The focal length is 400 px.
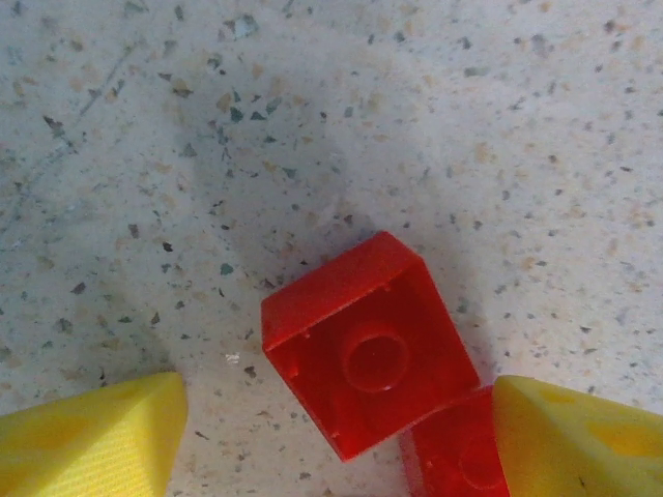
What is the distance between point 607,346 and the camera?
0.114 m

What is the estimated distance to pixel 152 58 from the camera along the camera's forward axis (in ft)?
0.242

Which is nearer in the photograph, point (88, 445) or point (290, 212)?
point (88, 445)

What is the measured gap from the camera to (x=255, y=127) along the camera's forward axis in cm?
8.1

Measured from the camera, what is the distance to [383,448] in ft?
0.359

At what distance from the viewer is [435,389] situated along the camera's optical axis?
0.078m

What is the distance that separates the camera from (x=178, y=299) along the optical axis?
0.087 metres

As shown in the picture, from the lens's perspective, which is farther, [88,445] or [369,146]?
[369,146]

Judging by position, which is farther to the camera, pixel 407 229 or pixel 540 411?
pixel 407 229

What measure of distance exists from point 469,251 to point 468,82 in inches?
1.50

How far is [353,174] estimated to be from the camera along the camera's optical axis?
0.087 meters

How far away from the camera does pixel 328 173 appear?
0.086 m

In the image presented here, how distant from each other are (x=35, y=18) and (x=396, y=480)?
134mm

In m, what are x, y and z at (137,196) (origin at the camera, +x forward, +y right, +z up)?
(0.080, -0.039, 0.010)

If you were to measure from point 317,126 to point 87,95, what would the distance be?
0.142 ft

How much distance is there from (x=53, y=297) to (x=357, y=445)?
69mm

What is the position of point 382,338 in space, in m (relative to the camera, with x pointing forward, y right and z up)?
(0.074, 0.009, -0.017)

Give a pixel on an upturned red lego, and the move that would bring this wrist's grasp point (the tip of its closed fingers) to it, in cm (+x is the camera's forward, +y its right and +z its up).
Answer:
(368, 343), offset (-1.9, 0.5, 1.7)
